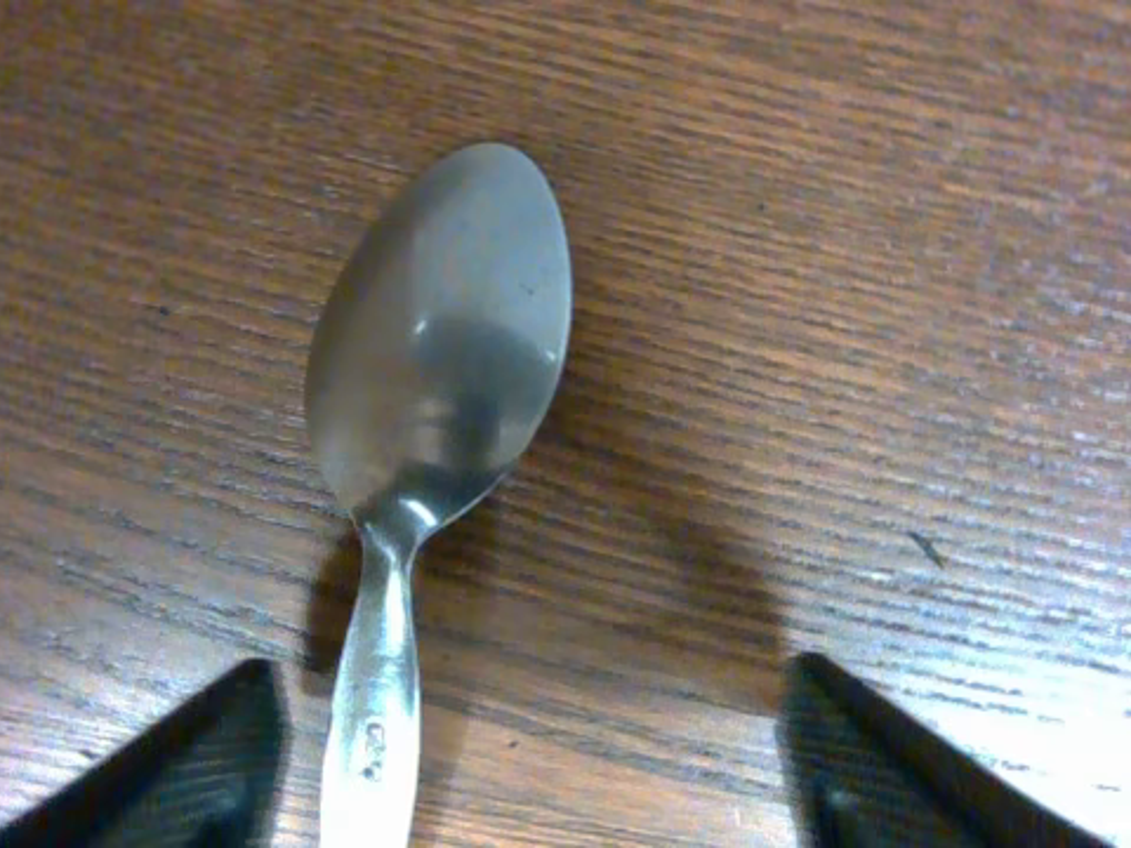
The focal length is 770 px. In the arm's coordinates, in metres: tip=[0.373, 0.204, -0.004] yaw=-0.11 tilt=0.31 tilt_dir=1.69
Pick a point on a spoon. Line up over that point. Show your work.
Spoon: pixel (439, 340)
Spot straight below the gripper: (536, 671)
Error right in the picture ≈ -0.010 m
Error up in the picture ≈ 0.044 m
Picture right, in the arm's axes = (cos(yaw), sin(yaw)) = (cos(-0.11), sin(-0.11)) = (0.994, -0.110)
Picture up, in the arm's axes = (-sin(yaw), cos(yaw)) = (0.110, 0.994)
Move = error right * picture right + error up * picture up = -0.010 * (0.994, -0.110) + 0.044 * (0.110, 0.994) = (-0.005, 0.045) m
New position = tip + move = (0.373, 0.204) + (-0.005, 0.045) = (0.368, 0.249) m
Distance to move = sqrt((-0.005)^2 + 0.045^2) = 0.045 m
Lined up before the move (within 0.02 m)? 0.045 >= 0.02, so no
